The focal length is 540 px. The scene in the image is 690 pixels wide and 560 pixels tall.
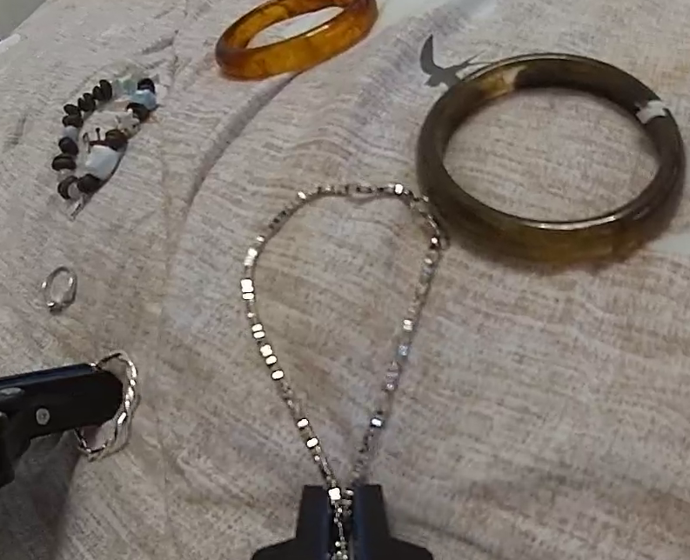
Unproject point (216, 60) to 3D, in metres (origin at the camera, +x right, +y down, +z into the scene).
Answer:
(-0.060, -0.106, 0.234)

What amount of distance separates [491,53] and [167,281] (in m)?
0.132

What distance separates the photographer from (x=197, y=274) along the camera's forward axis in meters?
0.153

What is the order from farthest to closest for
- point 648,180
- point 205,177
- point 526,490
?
1. point 205,177
2. point 648,180
3. point 526,490

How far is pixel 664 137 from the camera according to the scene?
125mm

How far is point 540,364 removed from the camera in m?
0.106

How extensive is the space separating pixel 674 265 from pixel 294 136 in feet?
0.404

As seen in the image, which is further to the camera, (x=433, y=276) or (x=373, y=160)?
(x=373, y=160)

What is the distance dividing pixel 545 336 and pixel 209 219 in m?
0.106

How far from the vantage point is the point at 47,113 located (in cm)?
27.0

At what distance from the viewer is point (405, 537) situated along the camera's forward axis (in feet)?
0.311

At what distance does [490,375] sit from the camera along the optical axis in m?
0.108

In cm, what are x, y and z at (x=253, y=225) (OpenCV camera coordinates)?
(-2.7, -1.6, 15.6)

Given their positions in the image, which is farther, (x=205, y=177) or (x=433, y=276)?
(x=205, y=177)

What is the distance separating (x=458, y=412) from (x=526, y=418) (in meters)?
0.014

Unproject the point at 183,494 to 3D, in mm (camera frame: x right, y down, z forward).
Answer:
(-39, 50, 117)

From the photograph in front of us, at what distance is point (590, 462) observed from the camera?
0.296 feet

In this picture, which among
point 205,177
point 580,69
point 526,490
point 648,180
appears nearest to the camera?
point 526,490

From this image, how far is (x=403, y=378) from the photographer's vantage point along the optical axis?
11.5 centimetres

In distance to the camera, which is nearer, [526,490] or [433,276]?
[526,490]

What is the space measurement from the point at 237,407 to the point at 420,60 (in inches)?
5.23

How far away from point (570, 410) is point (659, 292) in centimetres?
3.6

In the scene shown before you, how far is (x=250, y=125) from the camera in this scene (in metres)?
0.190
